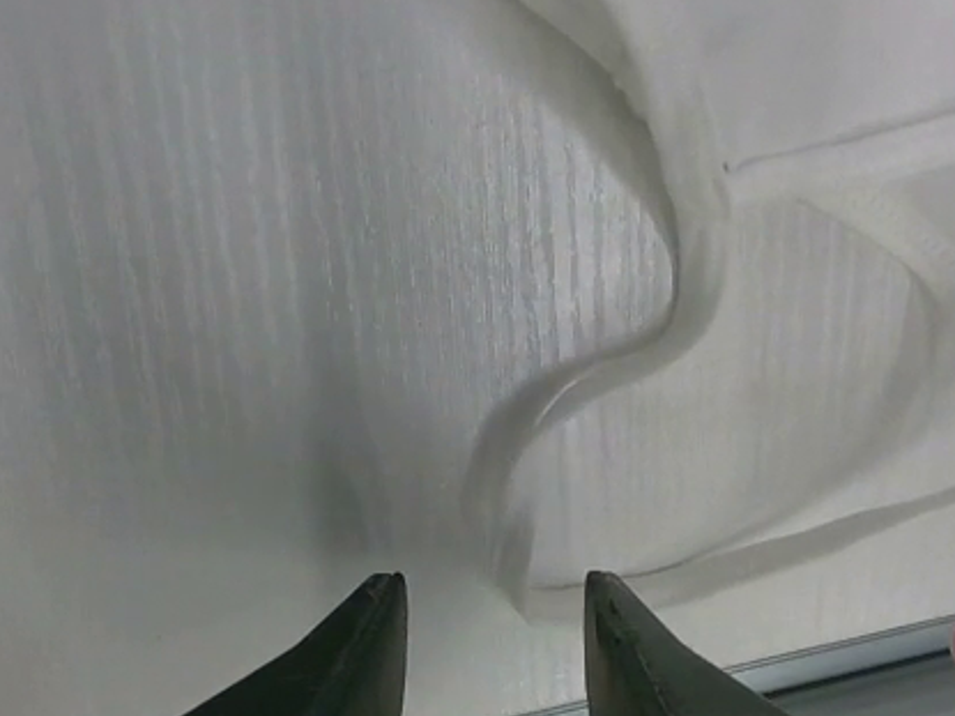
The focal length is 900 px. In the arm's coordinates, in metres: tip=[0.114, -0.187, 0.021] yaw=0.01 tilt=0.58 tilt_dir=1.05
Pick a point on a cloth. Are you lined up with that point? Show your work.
Cloth: pixel (930, 139)
Spot straight below the gripper: (467, 559)
Gap right in the image: about 0.083 m
Gap up in the image: about 0.070 m
Image right, in the arm's axes = (cos(yaw), sin(yaw)) = (cos(0.01), sin(0.01)) = (1.000, 0.010)
Image up, in the arm's axes = (-sin(yaw), cos(yaw)) = (-0.010, 1.000)
Move = gap right * image right + gap up * image up = 0.083 * (1.000, 0.010) + 0.070 * (-0.010, 1.000) = (0.082, 0.071) m
Goal = tip + move = (0.114, -0.187) + (0.082, 0.071) = (0.196, -0.116) m
Length of the move = sqrt(0.082^2 + 0.071^2) = 0.108 m
Lined up (within 0.02 m)? 0.108 >= 0.02, so no
